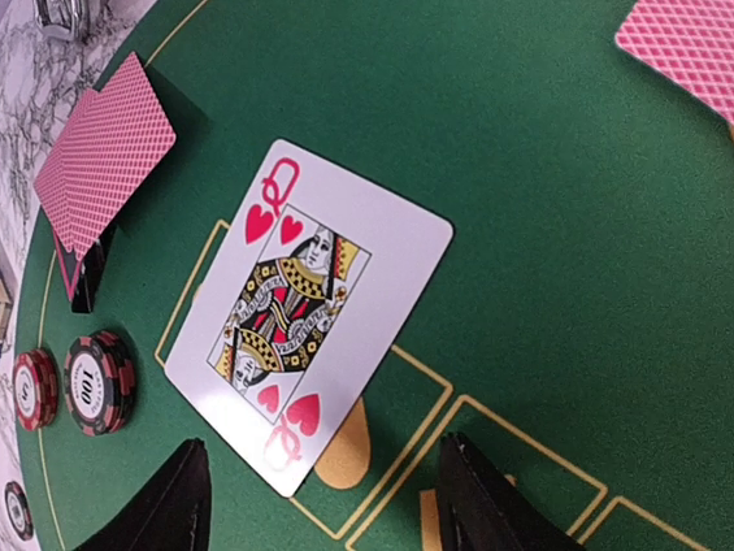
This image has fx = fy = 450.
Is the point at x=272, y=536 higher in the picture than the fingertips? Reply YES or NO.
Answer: NO
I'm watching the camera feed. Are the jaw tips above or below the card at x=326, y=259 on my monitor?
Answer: below
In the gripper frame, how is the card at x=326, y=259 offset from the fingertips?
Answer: right by 0.1 centimetres, up by 3.0 centimetres, forward by 4.4 centimetres
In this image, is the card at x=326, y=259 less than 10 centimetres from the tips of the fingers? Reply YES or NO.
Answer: YES
